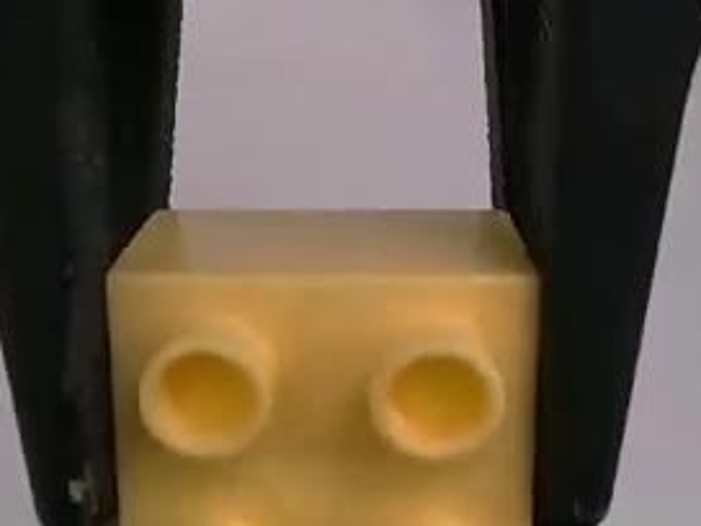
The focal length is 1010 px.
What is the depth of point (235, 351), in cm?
6.8
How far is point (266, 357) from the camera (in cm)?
7.0
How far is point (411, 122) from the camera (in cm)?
37.2
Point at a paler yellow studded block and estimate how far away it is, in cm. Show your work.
Position in the image: (323, 370)
Opposite edges: (119, 466), (529, 466)
Size in the image = 529 − 119 = 410 px
Actual size ≈ 3.0 cm
Depth = focal length × actual size / size in the image = 1010 × 3.0 / 410 = 7.4 cm
